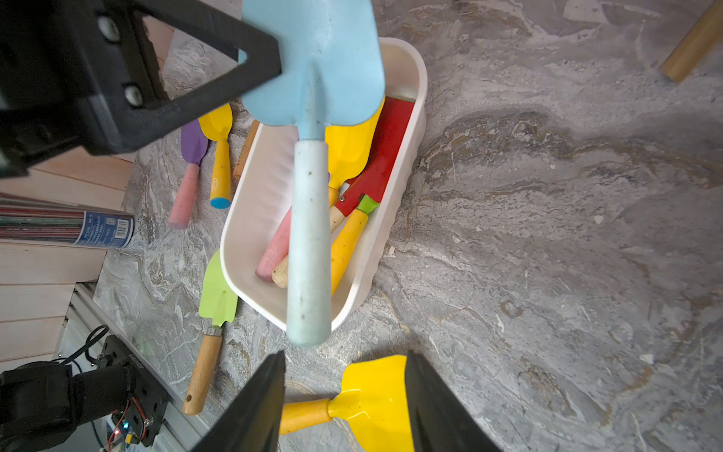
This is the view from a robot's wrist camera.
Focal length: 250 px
<question>If I'm the end effector, what's the offset to the shovel at pixel [327, 88] from my fingertips, in inches?</question>
<answer>0.4 inches to the left, 3.4 inches up and 3.1 inches forward.</answer>
<question>The distance from the gripper fingertips to the white storage box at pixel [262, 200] is what, in inches?</question>
<answer>About 8.7 inches.</answer>
